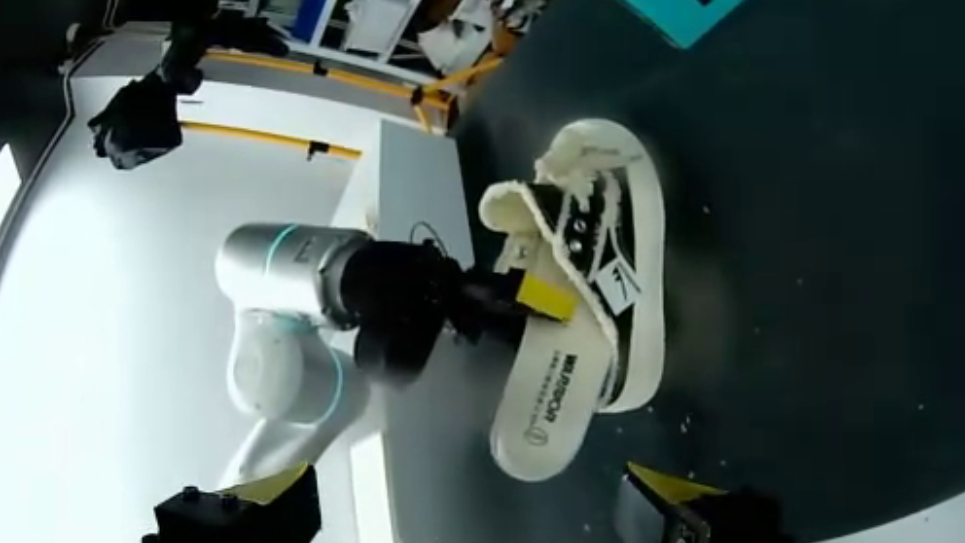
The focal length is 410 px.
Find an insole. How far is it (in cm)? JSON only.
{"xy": [561, 364], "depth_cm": 27.3}
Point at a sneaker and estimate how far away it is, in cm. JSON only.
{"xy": [592, 203], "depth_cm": 28.7}
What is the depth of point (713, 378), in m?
0.255
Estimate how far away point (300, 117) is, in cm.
192.2
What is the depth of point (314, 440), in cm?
40.4
